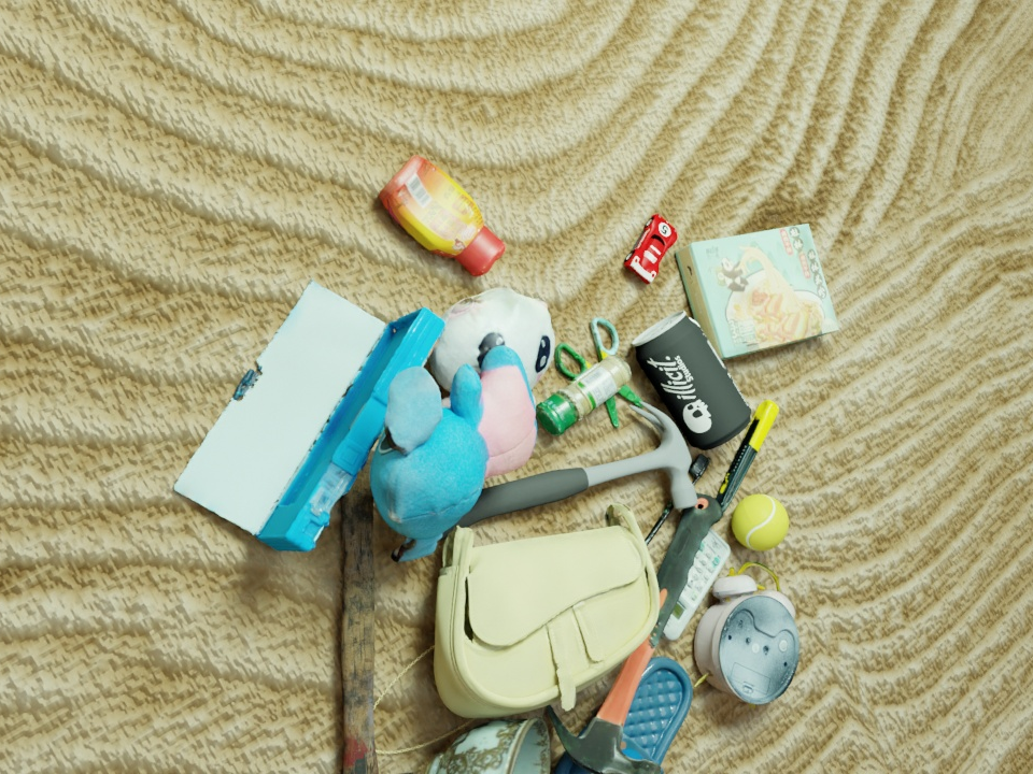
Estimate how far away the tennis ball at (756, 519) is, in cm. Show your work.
Edge pixels: (730, 522), (789, 522)
Physical size parallel to the image plane: about 6.8 cm
Size in pixels = 789 - 730 = 59 px
Focal length: about 990 px
Distance = focal length * physical size / size in pixels = 990 * 6.8 / 59 = 114.1 cm
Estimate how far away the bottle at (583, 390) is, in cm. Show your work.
Edge pixels: (540, 425), (628, 364)
Physical size parallel to the image plane: about 11.5 cm
Size in pixels = sqrt((628 - 540)^2 + (425 - 364)^2) = 107 px
Distance = focal length * physical size / size in pixels = 990 * 11.5 / 107 = 106.4 cm
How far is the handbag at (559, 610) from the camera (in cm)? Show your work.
Edge pixels: (434, 610), (659, 610)
Physical size parallel to the image plane: about 21.6 cm
Size in pixels = 659 - 434 = 225 px
Distance = focal length * physical size / size in pixels = 990 * 21.6 / 225 = 95.0 cm
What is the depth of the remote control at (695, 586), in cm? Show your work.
Edge pixels: (721, 536), (670, 640)
Physical size parallel to the image plane: about 13.0 cm
Size in pixels = sqrt((721 - 670)^2 + (640 - 536)^2) = 116 px
Distance = focal length * physical size / size in pixels = 990 * 13.0 / 116 = 110.9 cm
